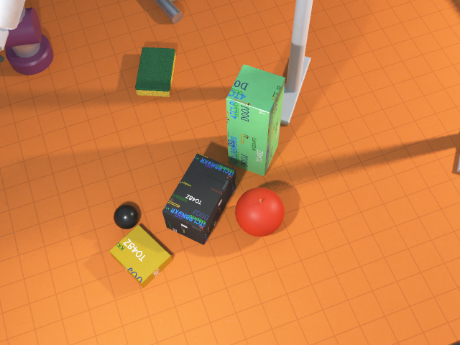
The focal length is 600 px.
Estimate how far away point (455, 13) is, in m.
1.24
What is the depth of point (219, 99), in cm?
115.2
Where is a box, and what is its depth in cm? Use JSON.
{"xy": [254, 118], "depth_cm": 92.1}
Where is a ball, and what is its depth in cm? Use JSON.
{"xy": [126, 216], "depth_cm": 99.8}
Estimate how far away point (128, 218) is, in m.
1.00
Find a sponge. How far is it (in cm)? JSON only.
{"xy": [155, 72], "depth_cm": 115.4}
